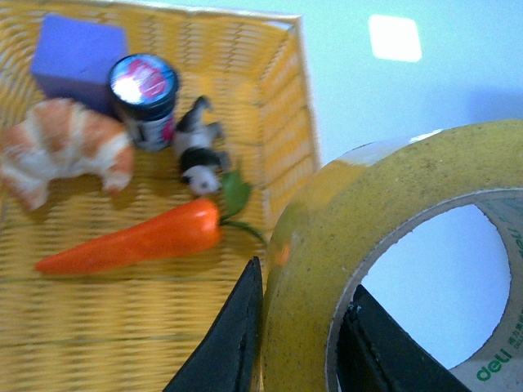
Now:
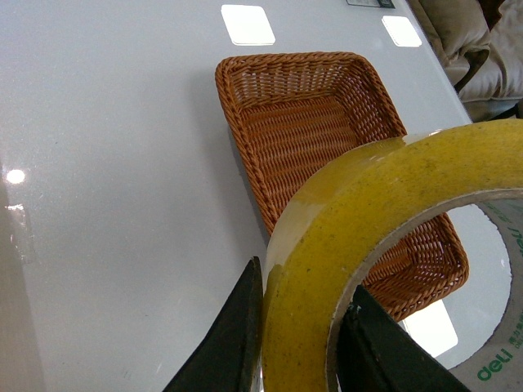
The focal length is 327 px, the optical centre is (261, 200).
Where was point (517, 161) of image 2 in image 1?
moved
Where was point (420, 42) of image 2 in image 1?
out of view
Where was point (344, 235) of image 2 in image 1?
moved
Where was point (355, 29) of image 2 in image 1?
out of view
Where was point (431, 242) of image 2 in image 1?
out of view
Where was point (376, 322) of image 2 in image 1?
on the gripper
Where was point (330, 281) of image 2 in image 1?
moved
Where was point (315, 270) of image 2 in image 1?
moved
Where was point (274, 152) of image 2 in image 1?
out of view
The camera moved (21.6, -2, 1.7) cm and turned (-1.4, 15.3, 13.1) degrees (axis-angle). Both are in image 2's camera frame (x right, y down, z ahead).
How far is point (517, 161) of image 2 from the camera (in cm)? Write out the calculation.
Match in image 1: it moved, so can't triangulate
Depth by eye: about 7.1 cm
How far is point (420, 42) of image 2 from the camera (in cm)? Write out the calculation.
Match in image 1: out of view, so can't triangulate
Depth by eye: about 66.8 cm
